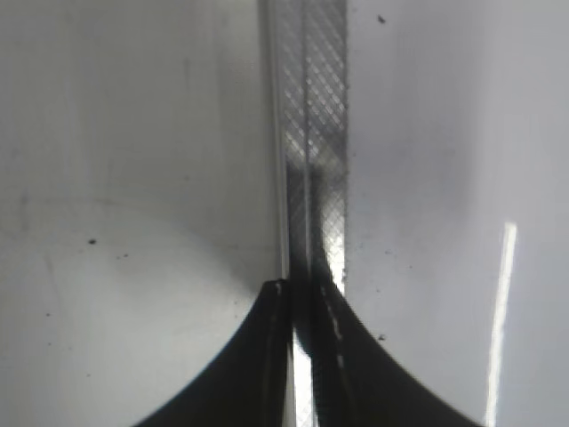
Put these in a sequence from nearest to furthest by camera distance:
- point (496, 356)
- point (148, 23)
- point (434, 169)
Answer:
point (148, 23) → point (434, 169) → point (496, 356)

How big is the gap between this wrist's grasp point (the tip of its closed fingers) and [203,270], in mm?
30

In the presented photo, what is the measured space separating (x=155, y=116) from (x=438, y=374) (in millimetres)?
116

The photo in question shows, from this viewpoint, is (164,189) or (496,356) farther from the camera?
(496,356)

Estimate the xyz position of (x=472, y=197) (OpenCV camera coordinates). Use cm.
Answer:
(5.4, 0.0, 12.7)

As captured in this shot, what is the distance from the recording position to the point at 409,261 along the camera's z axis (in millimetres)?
130

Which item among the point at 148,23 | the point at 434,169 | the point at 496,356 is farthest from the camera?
the point at 496,356

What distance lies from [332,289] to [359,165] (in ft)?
0.111

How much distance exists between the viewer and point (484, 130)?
0.121 metres

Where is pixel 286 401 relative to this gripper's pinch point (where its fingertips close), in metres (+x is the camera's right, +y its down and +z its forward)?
(-0.002, 0.027, 0.015)

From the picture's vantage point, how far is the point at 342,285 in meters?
0.127

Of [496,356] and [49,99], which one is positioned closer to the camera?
[49,99]

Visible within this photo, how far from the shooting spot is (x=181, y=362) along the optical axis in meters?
0.127

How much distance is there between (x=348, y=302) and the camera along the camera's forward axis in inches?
5.06

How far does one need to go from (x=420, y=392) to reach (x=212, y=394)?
0.033 m

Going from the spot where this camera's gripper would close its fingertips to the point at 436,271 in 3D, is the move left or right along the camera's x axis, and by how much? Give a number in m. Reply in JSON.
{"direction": "right", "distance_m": 0.043}

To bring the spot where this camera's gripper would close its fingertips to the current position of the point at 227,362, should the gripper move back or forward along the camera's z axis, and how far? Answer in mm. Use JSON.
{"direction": "back", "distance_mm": 39}

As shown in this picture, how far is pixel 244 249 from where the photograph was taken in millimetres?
123

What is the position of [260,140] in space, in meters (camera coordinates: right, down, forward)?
(-0.006, -0.015, 0.114)

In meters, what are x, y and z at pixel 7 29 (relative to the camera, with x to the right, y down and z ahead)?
(-0.059, -0.036, 0.093)

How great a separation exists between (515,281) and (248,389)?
0.102m

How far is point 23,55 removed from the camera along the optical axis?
0.097m

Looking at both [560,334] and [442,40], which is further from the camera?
[560,334]

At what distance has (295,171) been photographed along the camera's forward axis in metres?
0.117

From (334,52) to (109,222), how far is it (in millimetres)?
72

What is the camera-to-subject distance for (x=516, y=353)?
0.145 m

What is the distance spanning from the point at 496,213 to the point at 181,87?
9.5cm
